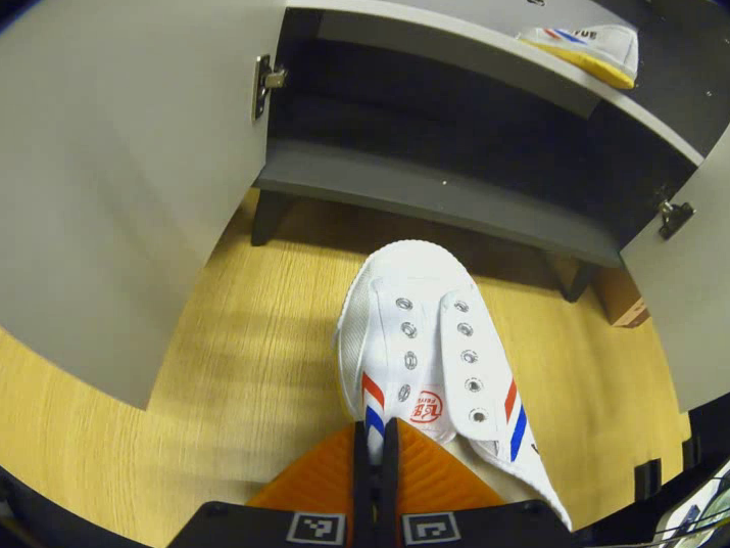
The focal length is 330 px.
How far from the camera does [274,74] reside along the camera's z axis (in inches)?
7.40

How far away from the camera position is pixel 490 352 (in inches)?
5.74

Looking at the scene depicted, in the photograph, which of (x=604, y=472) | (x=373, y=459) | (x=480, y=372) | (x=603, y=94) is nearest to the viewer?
(x=373, y=459)

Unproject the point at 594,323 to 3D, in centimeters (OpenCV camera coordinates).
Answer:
(33.8, 8.2, 39.1)

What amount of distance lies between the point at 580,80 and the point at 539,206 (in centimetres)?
17.4

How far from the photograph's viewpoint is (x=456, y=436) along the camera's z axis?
0.12 metres

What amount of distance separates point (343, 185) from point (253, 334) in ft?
0.59

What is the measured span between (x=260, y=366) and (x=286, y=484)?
0.715 ft

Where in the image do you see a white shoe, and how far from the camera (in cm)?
[426,358], 14.4 cm

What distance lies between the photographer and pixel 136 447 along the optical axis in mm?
198

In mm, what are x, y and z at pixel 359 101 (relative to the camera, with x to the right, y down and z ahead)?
(-9, -261, 382)

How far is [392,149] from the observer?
32.4 centimetres

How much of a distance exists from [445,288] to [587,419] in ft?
1.05

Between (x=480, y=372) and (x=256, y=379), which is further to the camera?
(x=256, y=379)

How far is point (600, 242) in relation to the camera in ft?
1.03

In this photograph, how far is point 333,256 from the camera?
0.38m

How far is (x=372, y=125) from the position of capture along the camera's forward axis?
0.35 metres

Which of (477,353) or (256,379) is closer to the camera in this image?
(477,353)

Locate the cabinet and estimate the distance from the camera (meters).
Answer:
(436, 199), 0.285 meters
